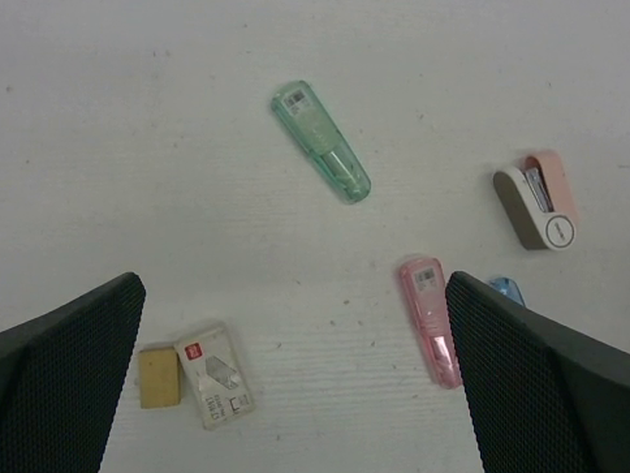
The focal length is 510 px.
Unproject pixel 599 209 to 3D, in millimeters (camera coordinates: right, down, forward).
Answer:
(204, -20, 360)

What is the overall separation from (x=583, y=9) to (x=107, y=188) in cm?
35.8

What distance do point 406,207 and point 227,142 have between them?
123 mm

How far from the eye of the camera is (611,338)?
355 mm

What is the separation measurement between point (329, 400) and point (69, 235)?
187 mm

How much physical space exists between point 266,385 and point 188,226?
0.356 ft

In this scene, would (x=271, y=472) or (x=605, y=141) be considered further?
(x=605, y=141)

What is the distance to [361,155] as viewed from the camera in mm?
332

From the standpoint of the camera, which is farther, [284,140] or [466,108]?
[466,108]

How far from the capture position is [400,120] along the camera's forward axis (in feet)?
1.108

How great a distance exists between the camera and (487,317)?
11.7cm

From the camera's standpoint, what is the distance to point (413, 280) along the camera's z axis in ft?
1.047

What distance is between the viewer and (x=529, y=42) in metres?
0.358

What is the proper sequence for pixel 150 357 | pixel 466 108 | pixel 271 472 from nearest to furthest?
pixel 150 357
pixel 271 472
pixel 466 108

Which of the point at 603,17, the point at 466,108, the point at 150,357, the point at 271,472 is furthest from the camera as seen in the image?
the point at 603,17

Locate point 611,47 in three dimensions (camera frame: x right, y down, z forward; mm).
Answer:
(220, -140, 370)

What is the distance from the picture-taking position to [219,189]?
1.033 ft

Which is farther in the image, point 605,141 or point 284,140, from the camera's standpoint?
point 605,141

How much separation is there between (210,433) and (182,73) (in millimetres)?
221

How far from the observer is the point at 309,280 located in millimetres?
321

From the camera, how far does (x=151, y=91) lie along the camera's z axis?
0.311 meters

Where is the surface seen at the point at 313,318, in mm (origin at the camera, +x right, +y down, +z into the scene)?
(-1, 51, 320)
